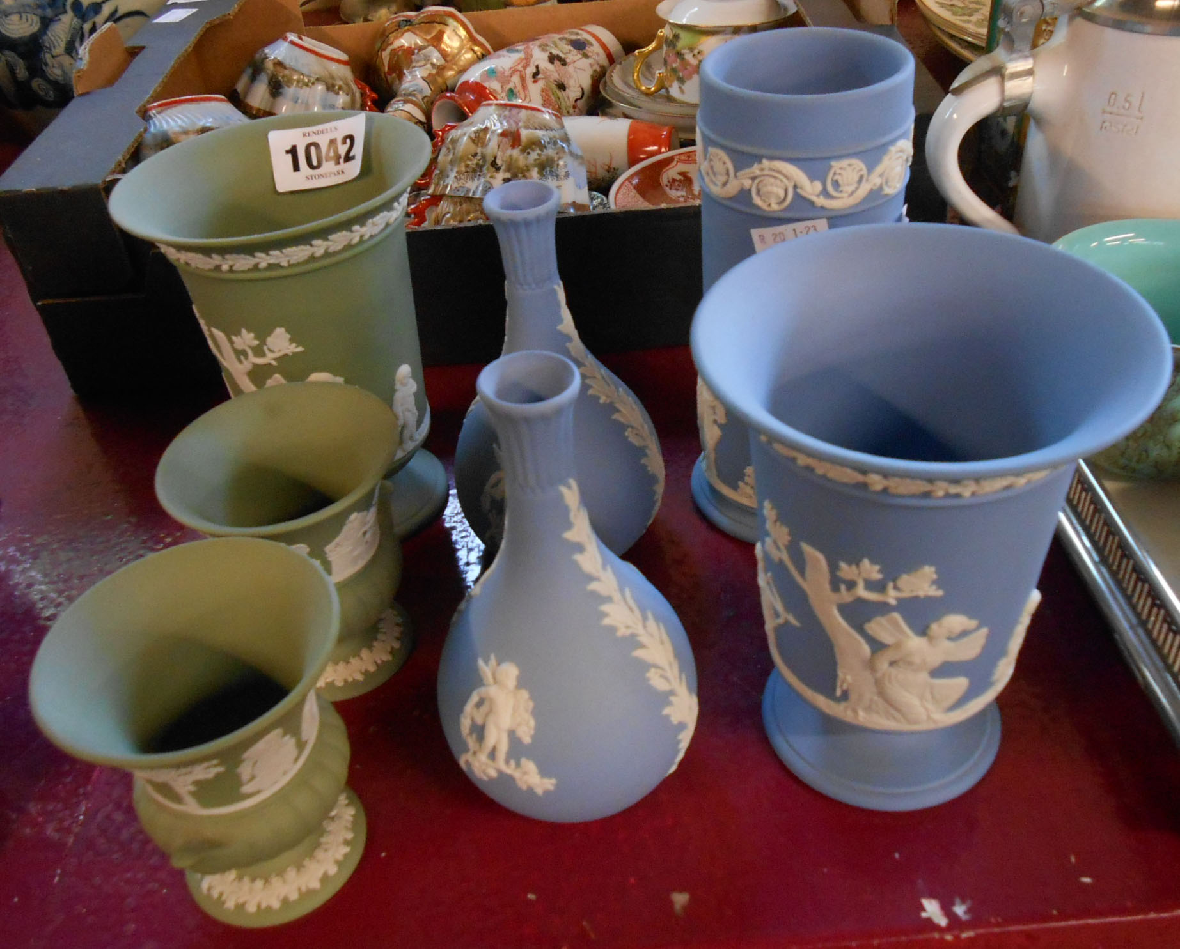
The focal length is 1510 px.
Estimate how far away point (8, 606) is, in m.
0.602
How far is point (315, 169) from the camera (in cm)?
59.3
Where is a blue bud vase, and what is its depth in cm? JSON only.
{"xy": [558, 631], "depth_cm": 46.2}
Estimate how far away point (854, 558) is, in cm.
43.3
